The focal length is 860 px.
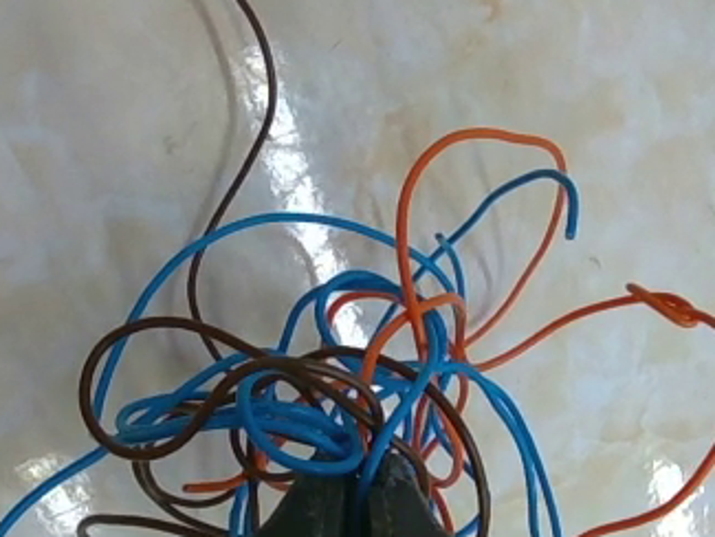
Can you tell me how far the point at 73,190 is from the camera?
0.193 meters

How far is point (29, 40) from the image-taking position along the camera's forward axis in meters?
0.187

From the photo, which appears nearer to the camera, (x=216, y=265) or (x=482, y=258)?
(x=216, y=265)

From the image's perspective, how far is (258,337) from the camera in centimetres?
21.6

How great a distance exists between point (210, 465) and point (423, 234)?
83 mm

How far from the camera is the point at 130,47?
7.72 inches

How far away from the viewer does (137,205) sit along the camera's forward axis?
200mm

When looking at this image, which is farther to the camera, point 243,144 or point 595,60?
point 595,60

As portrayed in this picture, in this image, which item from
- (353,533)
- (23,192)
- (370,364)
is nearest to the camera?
(353,533)

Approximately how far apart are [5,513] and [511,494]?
0.144 meters

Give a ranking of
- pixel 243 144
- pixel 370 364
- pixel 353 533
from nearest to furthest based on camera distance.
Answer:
pixel 353 533 < pixel 370 364 < pixel 243 144

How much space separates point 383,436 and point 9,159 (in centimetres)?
10.9

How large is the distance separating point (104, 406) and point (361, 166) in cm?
8.7

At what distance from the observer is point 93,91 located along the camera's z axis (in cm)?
19.3

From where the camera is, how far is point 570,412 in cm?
26.3

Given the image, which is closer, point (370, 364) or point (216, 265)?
point (370, 364)

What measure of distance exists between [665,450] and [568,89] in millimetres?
124

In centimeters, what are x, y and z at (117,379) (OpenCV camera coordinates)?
(-5.7, 2.6, 20.2)

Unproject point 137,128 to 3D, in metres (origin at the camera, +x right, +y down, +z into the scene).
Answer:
(-0.050, -0.031, 0.198)

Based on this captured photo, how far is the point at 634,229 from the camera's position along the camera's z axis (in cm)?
26.6

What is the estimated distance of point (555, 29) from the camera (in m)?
0.245

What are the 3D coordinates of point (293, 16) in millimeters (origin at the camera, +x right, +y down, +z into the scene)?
(-15, -59, 212)
